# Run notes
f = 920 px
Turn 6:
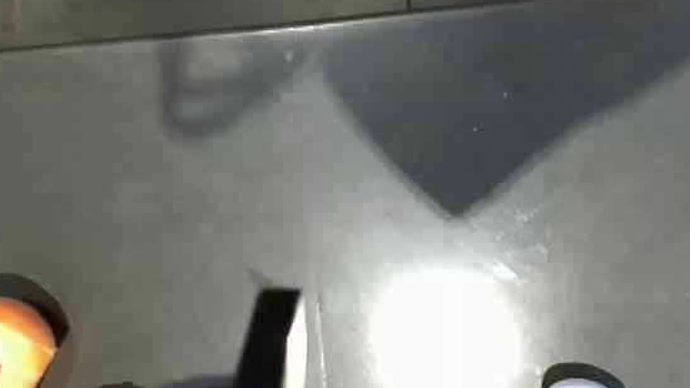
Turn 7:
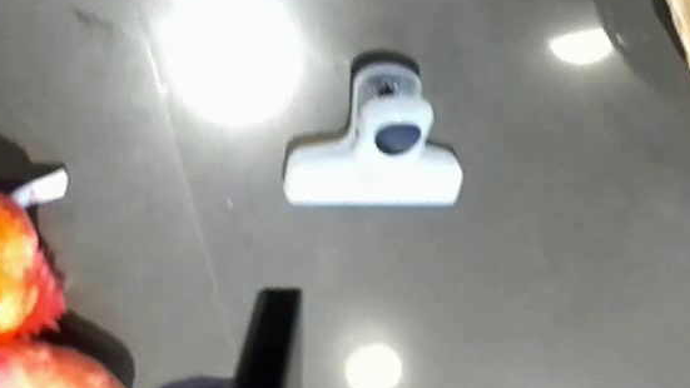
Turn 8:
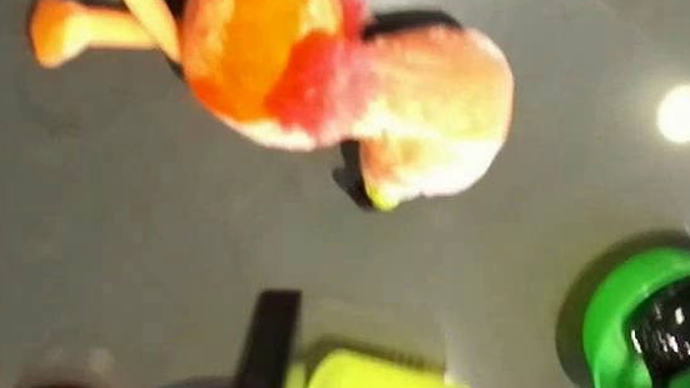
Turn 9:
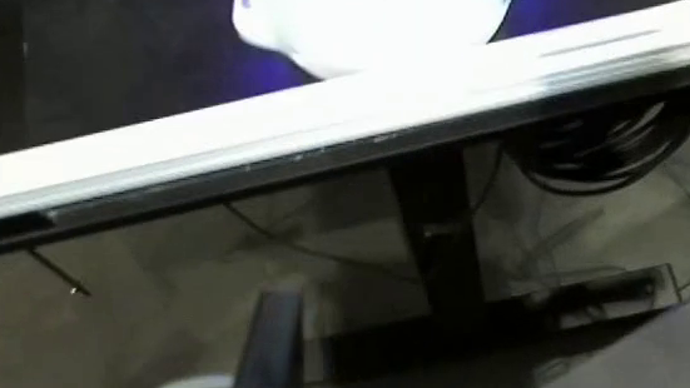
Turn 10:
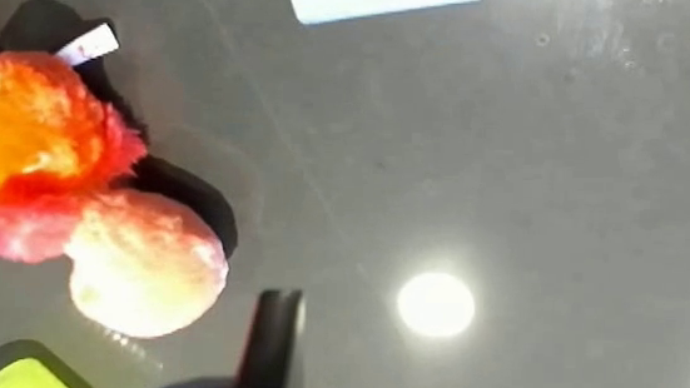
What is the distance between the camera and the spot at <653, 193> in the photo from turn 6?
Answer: Around 0.359 metres.
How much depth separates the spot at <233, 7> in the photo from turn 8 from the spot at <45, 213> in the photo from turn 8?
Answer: Around 0.080 metres.
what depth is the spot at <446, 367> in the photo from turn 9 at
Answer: Around 1.246 metres.
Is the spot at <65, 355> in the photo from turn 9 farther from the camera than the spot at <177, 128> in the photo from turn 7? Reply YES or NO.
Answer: YES.
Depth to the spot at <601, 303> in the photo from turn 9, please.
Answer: Around 1.222 metres.
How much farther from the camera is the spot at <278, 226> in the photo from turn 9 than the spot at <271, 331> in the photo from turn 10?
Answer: 1.199 metres.
